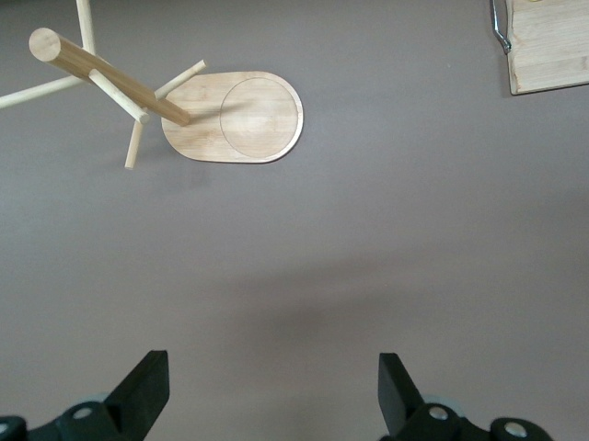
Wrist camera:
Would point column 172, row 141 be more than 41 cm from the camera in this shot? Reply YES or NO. YES.
